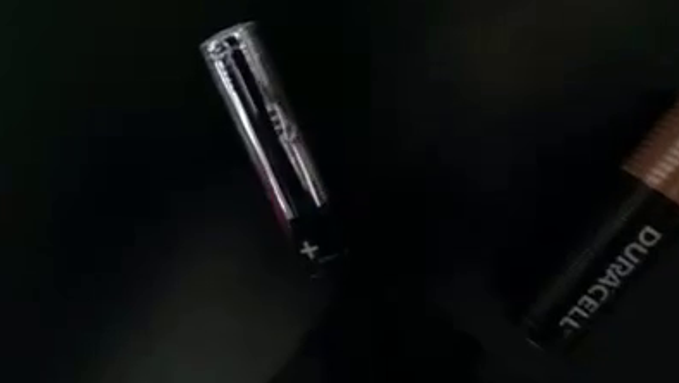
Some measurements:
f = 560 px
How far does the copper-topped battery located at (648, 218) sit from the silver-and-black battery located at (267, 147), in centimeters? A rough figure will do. Roughly 6cm.
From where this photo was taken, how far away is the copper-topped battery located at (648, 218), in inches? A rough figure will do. Close to 3in.
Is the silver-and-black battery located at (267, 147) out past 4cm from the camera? Yep
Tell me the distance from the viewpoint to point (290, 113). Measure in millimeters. The depth is 92mm.
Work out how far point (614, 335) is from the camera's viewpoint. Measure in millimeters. Close to 103mm.
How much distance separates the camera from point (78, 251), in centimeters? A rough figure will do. Looks like 10cm.
